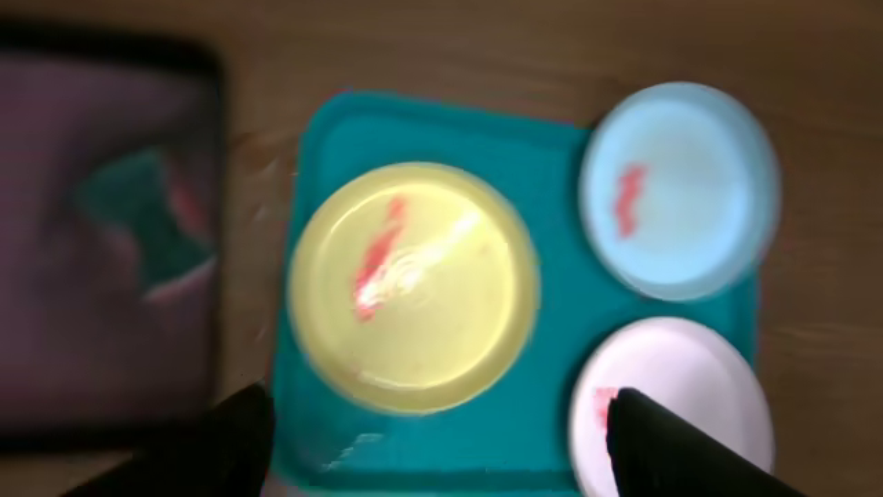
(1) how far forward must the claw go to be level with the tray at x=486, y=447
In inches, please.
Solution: 7.2 in
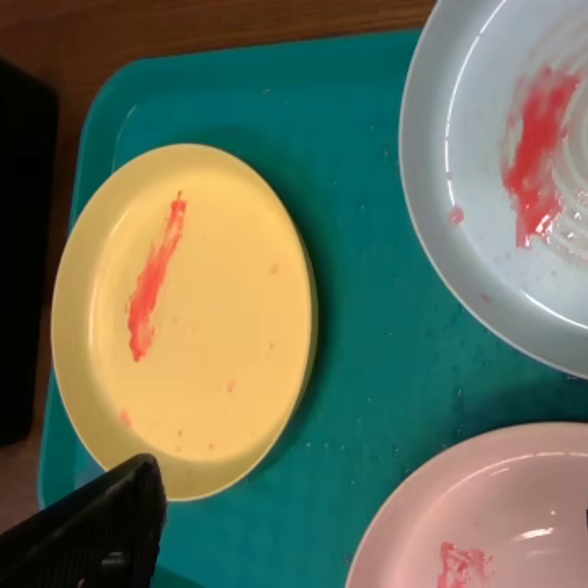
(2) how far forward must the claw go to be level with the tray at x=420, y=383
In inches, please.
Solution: 5.0 in
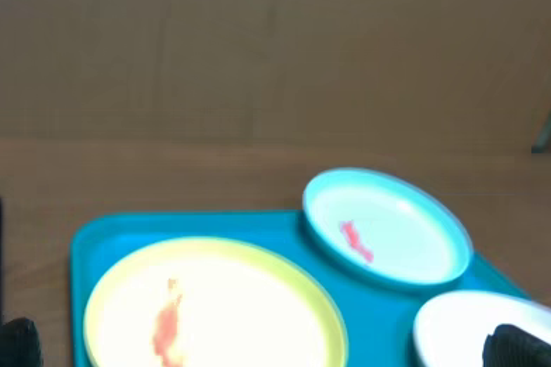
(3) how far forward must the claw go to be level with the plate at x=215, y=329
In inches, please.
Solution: 7.4 in
